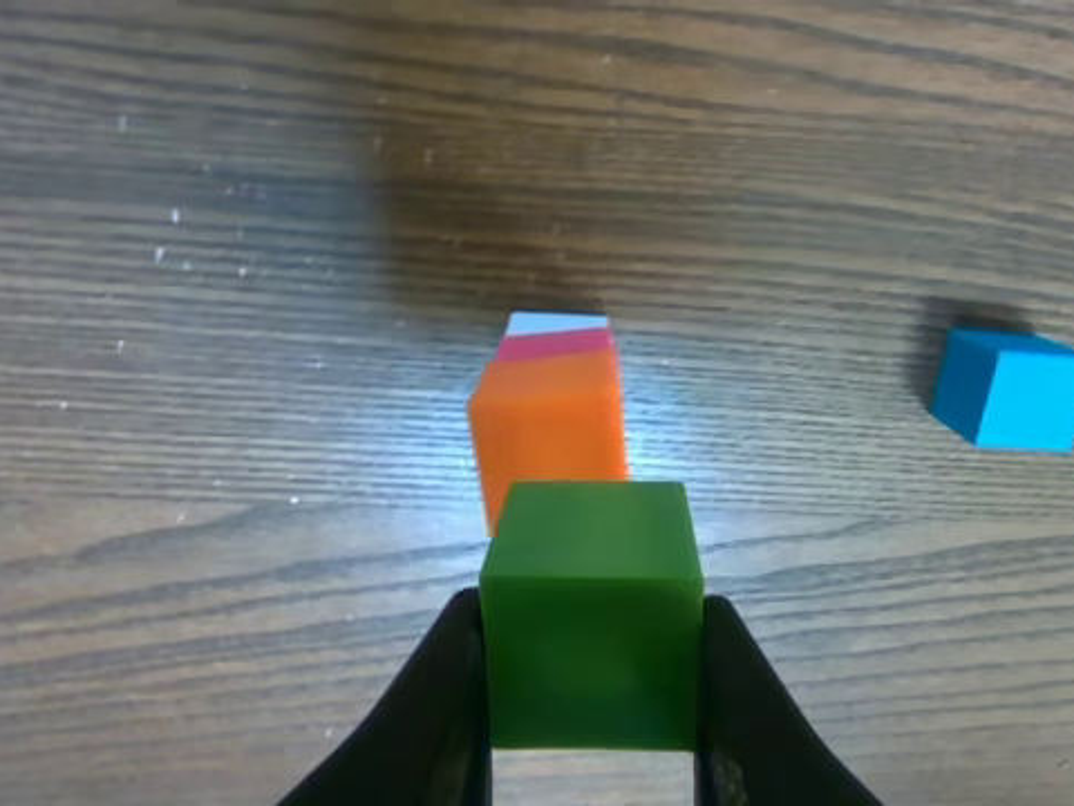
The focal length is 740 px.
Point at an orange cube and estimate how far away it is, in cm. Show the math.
Position in the image: (551, 430)
Opposite edges: (477, 451), (622, 424)
Size in pixels = √((622 − 477)² + (451 − 424)²) = 147 px
Physical size ≈ 2.5 cm
Depth = focal length × physical size / size in pixels = 740 × 2.5 / 147 = 12.6 cm
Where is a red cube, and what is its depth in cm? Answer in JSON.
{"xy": [558, 348], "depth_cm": 15.1}
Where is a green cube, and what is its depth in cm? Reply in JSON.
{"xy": [589, 605], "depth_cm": 8.3}
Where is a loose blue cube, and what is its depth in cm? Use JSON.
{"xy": [1014, 386], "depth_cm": 18.0}
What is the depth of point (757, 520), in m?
0.218
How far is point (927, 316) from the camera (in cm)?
20.0
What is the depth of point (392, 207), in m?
0.183
